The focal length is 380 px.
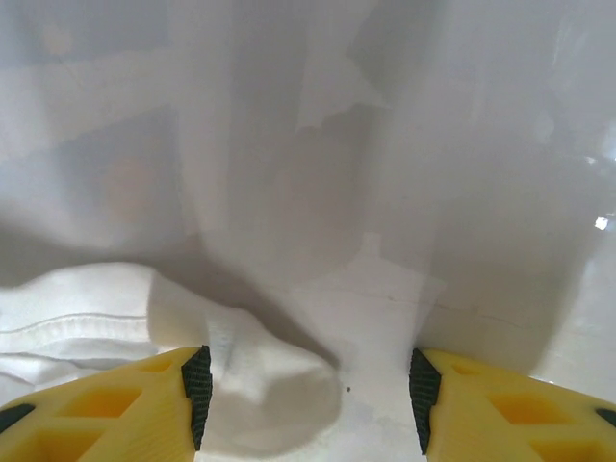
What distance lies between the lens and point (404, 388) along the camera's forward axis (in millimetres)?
97

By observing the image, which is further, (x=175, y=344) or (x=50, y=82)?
(x=175, y=344)

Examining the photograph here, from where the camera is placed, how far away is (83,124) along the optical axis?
0.089m

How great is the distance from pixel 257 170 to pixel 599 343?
77mm

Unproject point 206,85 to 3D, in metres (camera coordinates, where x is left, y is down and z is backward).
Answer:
(0.020, -0.029, -0.074)

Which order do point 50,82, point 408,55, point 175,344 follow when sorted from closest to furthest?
point 408,55 < point 50,82 < point 175,344

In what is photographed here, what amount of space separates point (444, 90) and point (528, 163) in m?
0.019

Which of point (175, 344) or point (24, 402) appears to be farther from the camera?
point (175, 344)

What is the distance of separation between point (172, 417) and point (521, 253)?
7.2 cm

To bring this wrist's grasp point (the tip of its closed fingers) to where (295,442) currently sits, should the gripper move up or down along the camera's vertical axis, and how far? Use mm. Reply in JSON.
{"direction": "down", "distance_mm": 33}

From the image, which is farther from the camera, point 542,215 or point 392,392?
point 392,392

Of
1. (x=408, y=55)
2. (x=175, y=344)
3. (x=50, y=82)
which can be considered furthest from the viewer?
(x=175, y=344)

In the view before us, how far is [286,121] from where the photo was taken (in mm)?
72

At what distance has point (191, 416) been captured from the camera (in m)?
0.081

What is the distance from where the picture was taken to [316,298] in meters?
0.091

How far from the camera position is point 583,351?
0.250 ft

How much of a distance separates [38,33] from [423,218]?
0.090 metres

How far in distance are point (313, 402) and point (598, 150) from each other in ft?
0.295

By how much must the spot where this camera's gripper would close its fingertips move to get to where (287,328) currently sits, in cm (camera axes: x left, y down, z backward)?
(0.6, -0.8, -0.5)

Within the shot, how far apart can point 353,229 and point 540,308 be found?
0.132 feet

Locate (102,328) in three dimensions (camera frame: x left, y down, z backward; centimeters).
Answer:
(6.1, 2.9, -11.3)

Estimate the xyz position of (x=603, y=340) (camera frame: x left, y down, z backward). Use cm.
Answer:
(-5.9, 2.2, -7.4)

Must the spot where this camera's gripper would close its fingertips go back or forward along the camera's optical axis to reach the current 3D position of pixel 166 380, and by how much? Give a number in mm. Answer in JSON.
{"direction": "back", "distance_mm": 22}

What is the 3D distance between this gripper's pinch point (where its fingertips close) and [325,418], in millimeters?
28

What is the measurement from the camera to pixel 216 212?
87 millimetres

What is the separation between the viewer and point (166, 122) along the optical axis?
81 millimetres

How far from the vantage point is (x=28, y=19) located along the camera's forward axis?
0.263 ft
